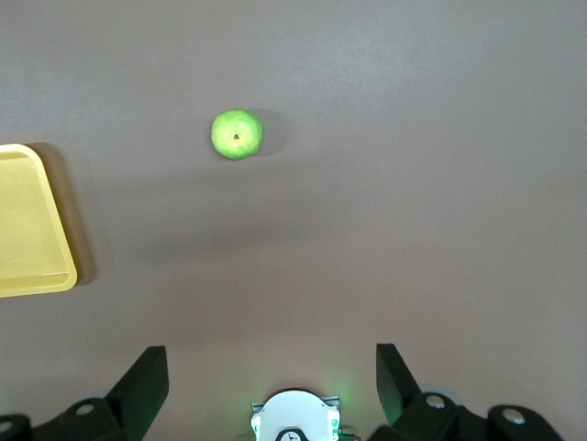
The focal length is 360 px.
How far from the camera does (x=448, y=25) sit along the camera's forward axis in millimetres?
531

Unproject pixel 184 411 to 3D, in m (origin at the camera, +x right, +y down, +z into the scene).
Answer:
(-0.239, 0.407, 0.758)

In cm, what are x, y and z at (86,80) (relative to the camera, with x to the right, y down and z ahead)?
(-33.2, -22.5, 55.9)

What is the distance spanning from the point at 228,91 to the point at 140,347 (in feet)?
1.72

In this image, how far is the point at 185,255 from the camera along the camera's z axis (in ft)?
2.13

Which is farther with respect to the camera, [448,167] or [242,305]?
[242,305]

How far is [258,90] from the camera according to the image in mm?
562

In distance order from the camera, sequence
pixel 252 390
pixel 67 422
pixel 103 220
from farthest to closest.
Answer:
pixel 252 390
pixel 103 220
pixel 67 422

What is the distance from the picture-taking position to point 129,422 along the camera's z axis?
0.379ft

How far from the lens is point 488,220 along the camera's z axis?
62.3 centimetres

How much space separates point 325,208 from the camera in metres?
0.62

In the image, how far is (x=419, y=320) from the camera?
685mm

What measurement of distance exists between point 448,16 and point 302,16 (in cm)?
21.9

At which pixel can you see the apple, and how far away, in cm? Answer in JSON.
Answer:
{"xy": [237, 133], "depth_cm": 51.8}

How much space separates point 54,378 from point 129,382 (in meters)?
0.81

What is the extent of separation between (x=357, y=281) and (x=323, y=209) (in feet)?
0.51

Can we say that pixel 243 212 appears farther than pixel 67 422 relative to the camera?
Yes

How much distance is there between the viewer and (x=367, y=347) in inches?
27.77
